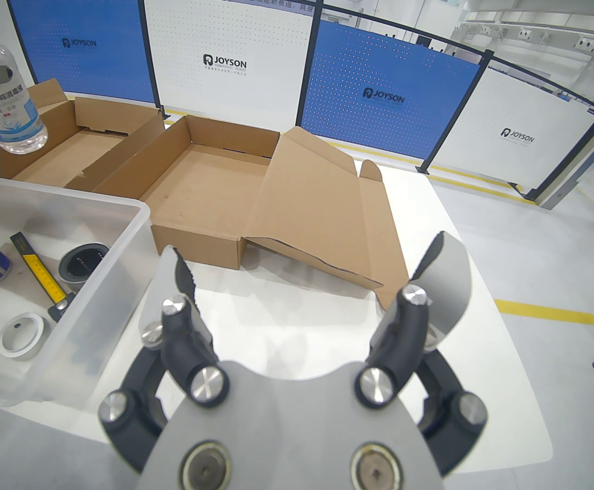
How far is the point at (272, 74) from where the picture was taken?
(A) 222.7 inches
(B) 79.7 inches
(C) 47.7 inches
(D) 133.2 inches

B

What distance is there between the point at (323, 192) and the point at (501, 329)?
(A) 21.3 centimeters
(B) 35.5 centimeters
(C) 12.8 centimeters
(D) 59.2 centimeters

B

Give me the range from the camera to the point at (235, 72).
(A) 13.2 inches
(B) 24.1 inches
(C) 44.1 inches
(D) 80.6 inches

D

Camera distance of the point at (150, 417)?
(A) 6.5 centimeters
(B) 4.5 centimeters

A

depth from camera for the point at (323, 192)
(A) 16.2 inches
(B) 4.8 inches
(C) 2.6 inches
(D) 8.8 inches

A

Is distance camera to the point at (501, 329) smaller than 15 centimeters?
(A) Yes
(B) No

B

